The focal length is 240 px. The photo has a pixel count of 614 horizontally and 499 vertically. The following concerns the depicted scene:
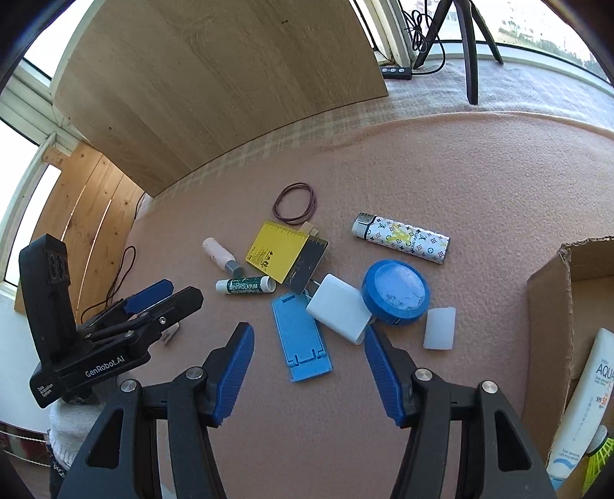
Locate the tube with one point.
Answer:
(583,403)

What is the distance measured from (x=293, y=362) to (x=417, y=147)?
9.41 inches

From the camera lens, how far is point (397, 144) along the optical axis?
215 mm

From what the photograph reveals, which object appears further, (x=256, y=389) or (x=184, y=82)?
(x=184, y=82)

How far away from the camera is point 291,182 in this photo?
0.862 feet

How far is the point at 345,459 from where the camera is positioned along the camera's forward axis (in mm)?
142

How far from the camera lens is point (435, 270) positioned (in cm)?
16.4

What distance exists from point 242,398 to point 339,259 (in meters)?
0.163

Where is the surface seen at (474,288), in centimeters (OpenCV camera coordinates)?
(12.5, 1.6, 14.5)

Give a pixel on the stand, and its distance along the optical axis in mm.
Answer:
(301, 338), 191 mm

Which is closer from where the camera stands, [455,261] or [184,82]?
[455,261]

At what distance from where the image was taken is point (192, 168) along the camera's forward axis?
39.9cm

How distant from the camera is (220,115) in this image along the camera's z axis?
0.975 feet

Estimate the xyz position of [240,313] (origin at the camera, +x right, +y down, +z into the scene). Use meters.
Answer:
(-0.069, 0.048, 0.234)

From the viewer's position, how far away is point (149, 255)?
1.246 feet

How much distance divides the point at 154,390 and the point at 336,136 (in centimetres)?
29.2

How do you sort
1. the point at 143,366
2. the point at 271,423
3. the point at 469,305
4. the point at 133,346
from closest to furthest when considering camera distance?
1. the point at 133,346
2. the point at 469,305
3. the point at 271,423
4. the point at 143,366

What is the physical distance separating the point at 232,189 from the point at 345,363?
27.0 centimetres

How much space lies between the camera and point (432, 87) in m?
0.222
